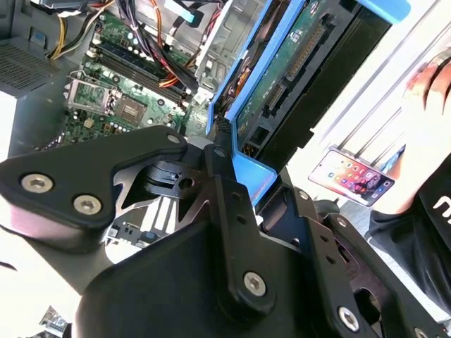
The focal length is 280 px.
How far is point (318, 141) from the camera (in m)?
0.498
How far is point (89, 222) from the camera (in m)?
0.063
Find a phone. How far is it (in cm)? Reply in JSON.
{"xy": [339, 172], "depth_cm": 52.4}
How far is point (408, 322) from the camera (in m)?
0.077
